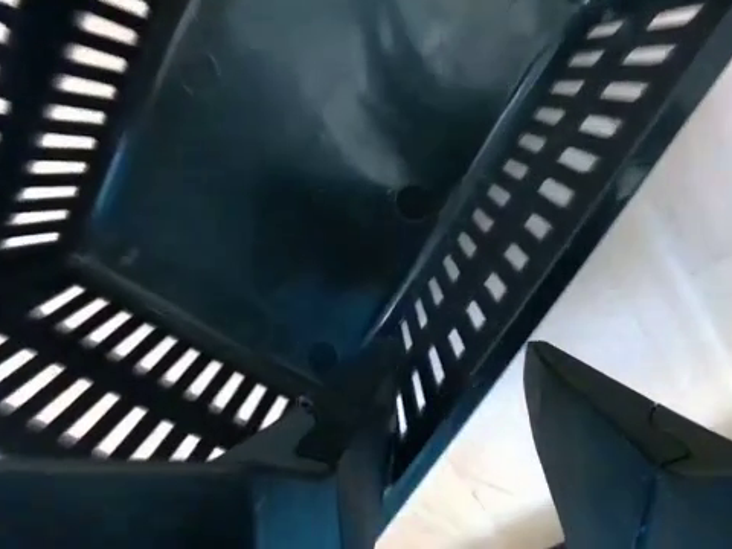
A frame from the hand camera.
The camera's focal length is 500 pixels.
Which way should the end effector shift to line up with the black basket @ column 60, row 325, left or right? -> Left
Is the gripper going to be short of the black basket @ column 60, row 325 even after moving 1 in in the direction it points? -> Nope
